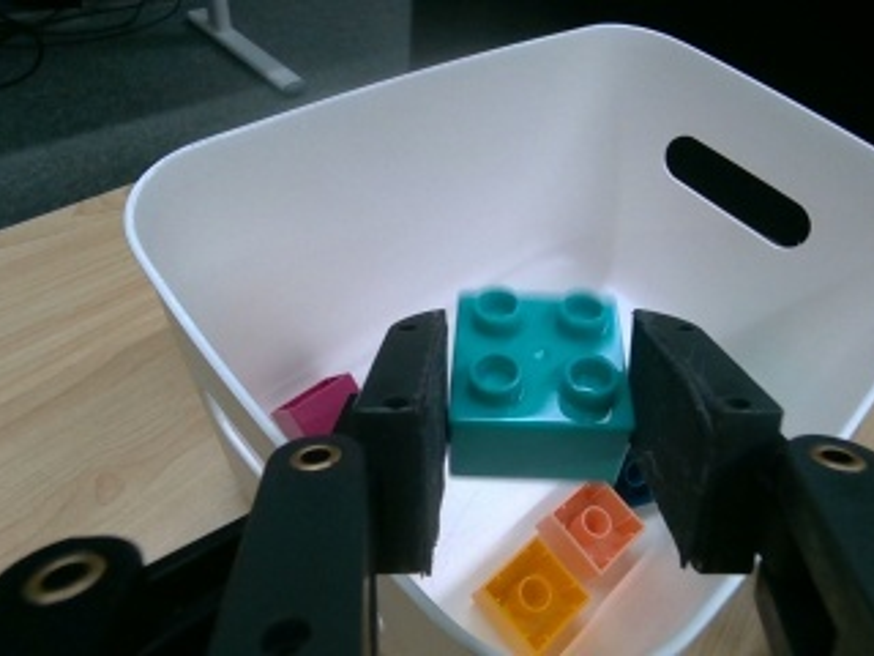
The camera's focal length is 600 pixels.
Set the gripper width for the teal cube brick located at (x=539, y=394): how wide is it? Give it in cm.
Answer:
~2.6cm
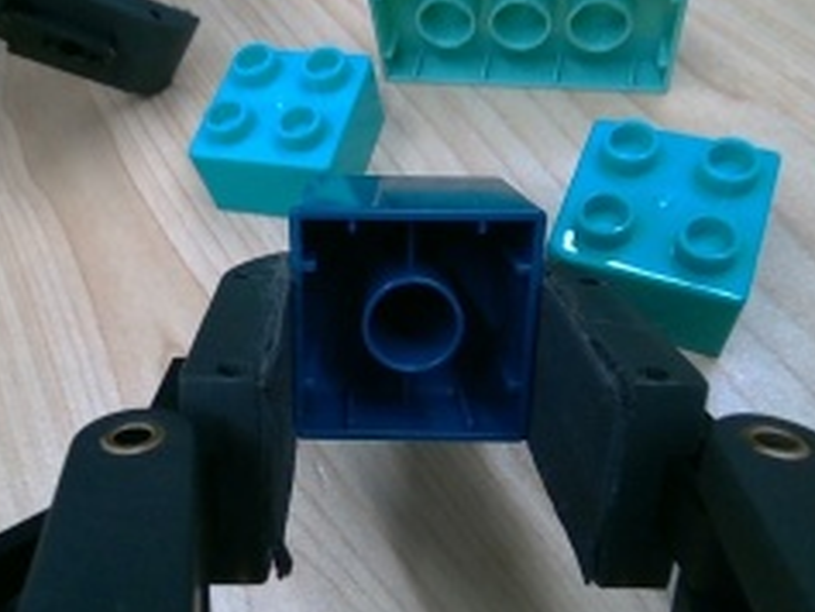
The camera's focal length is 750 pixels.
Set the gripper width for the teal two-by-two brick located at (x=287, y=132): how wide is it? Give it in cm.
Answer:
~3.9cm
